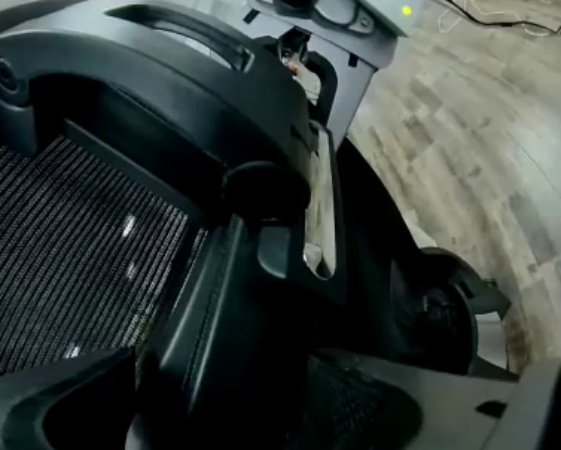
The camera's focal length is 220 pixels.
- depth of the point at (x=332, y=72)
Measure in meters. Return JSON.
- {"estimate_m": 0.15}
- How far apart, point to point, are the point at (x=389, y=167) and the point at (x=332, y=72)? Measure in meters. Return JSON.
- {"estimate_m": 1.92}
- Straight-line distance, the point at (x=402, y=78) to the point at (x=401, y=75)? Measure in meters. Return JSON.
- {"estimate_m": 0.08}
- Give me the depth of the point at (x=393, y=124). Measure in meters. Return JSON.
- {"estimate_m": 1.95}
